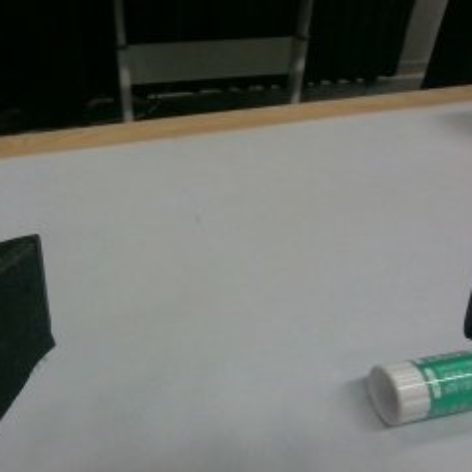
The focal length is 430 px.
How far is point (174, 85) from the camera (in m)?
2.006
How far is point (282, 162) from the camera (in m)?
0.391
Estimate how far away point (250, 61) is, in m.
1.784
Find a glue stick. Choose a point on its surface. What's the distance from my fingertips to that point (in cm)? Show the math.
Where the fingertips would meet: at (252, 264), depth ≈ 11.4 cm
Glue stick: at (437, 386), depth ≈ 18.3 cm
Ahead = object depth − fingertip depth = 18.3 − 11.4 = 6.9 cm
Right of the fingertips ≈ 8.6 cm
Down from the fingertips ≈ 5.7 cm
Distance = √(ahead² + right² + down²) = √(6.9² + 8.6² + 5.7²) = 12.4 cm
